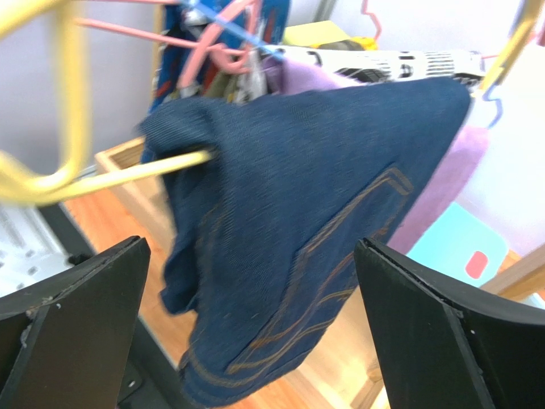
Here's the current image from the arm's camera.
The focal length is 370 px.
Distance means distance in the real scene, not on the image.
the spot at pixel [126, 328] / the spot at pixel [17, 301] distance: 47 mm
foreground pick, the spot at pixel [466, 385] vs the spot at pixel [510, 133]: The spot at pixel [466, 385]
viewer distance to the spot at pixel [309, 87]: 279 mm
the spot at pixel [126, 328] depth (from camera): 123 mm
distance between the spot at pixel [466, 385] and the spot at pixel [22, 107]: 634 mm
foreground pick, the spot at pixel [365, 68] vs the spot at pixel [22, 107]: The spot at pixel [365, 68]
